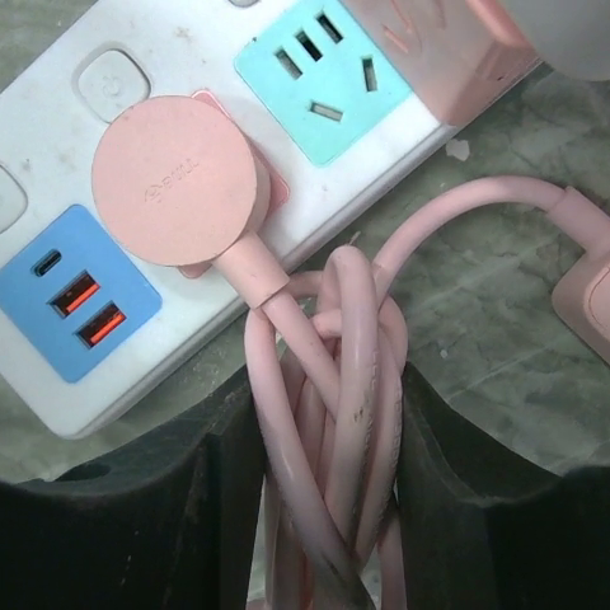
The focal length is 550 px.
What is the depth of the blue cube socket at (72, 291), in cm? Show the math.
Physical size ≈ 3.3 cm
Edges: (31, 244), (119, 344)
Apparent size = √((119 − 31)² + (344 − 244)²) = 133 px
Depth = focal length × physical size / apparent size = 550 × 3.3 / 133 = 13.6 cm
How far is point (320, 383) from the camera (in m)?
0.118
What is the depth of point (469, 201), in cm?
14.2
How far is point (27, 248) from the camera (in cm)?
13.6
